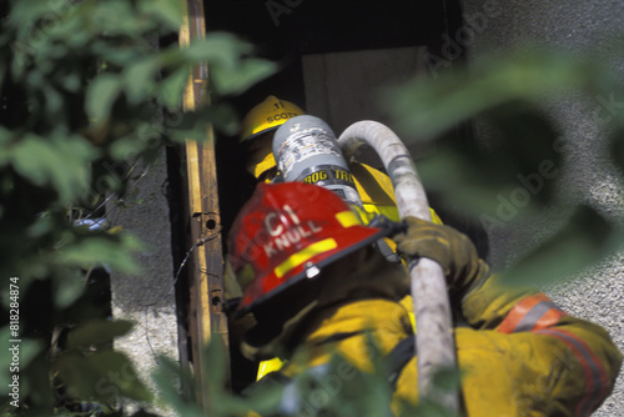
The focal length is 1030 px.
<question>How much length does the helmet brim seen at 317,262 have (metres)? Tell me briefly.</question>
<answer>Probably 0.4m.</answer>
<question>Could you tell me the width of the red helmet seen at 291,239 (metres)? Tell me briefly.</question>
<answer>About 0.3m across.</answer>
